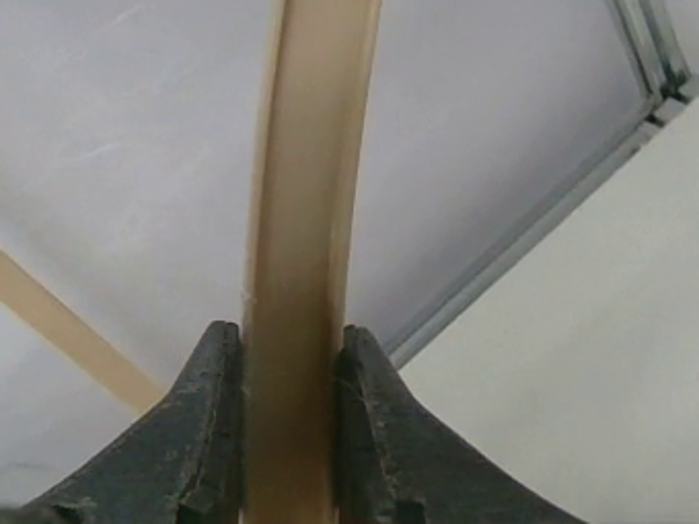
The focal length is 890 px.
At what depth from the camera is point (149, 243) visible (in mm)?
633

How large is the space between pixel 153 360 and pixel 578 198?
36.6cm

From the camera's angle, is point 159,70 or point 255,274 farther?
point 159,70

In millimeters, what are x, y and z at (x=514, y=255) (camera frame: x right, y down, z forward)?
(135, -5, 735)

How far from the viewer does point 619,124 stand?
0.798 metres

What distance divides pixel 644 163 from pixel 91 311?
43.5 cm

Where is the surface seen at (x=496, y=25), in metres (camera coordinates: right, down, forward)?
(0.113, -0.183, 0.686)

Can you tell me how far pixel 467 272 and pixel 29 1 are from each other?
0.428 metres

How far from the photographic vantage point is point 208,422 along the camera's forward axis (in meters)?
0.099

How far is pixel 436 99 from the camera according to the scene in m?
0.694

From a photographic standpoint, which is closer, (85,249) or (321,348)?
(321,348)

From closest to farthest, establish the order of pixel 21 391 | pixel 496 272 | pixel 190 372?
pixel 190 372 < pixel 21 391 < pixel 496 272

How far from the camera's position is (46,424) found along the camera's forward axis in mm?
662

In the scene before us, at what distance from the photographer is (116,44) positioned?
0.554m

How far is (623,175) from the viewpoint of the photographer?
2.305 ft

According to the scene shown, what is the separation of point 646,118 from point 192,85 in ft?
1.317

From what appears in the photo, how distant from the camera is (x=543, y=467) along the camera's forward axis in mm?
588
